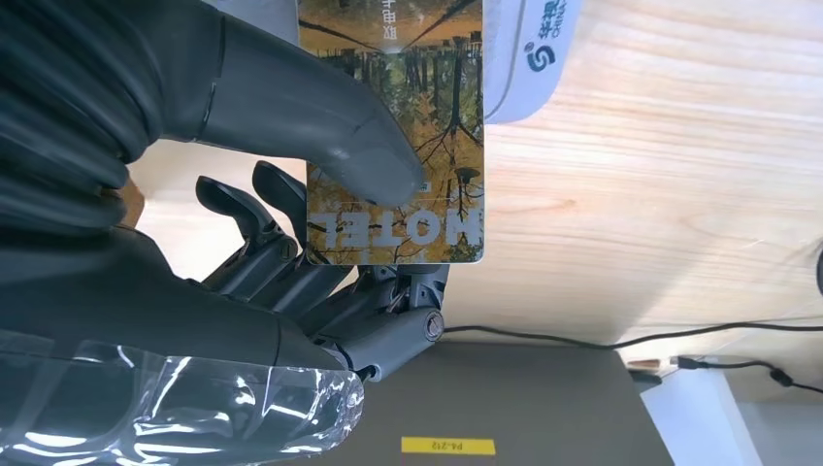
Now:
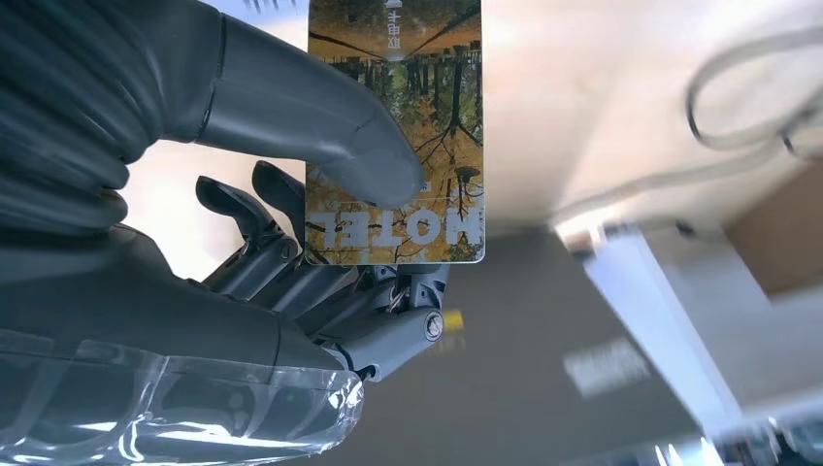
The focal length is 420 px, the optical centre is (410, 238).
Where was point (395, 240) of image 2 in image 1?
moved
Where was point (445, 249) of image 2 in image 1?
moved
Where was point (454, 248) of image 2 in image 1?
moved
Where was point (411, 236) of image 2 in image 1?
moved
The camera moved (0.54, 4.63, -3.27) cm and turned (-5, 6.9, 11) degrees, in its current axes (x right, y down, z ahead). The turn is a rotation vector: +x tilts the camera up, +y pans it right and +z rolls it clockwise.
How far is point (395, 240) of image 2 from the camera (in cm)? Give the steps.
In image 1: it moved, so can't triangulate
Estimated depth ~ 13.1 cm
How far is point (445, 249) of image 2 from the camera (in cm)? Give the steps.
In image 1: it moved, so can't triangulate
Estimated depth ~ 13.1 cm
